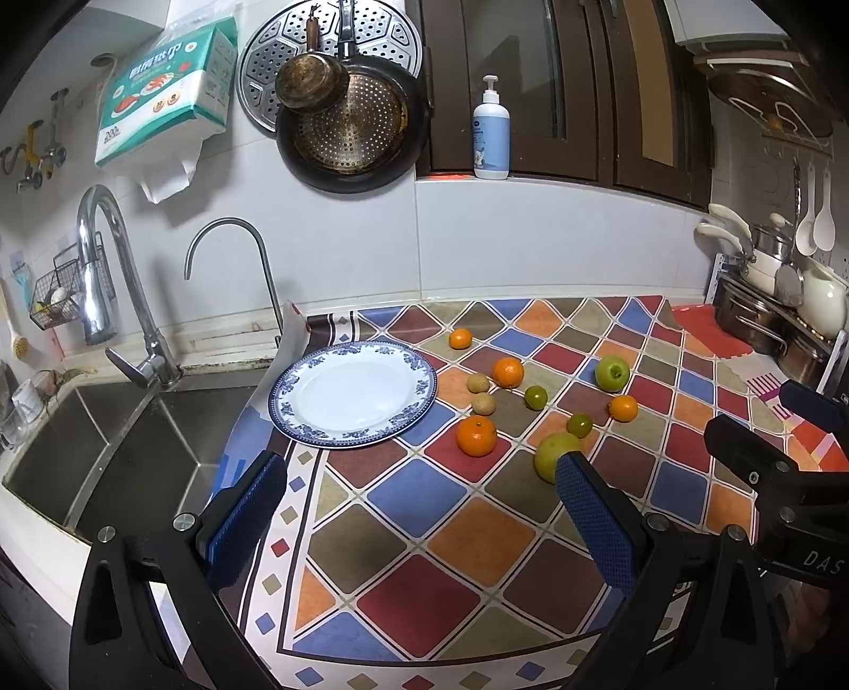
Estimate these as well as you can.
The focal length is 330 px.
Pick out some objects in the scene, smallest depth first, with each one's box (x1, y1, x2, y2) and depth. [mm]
- green apple: [534, 432, 583, 484]; 269 mm
- orange tangerine: [456, 415, 497, 458]; 307 mm
- orange tangerine: [608, 395, 638, 422]; 328 mm
- black frying pan: [275, 0, 431, 194]; 367 mm
- green apple: [594, 355, 630, 393]; 370 mm
- orange tangerine: [491, 357, 524, 389]; 392 mm
- white pump bottle: [472, 75, 510, 180]; 407 mm
- blue and white plate: [269, 341, 437, 448]; 414 mm
- orange tangerine: [449, 328, 472, 350]; 485 mm

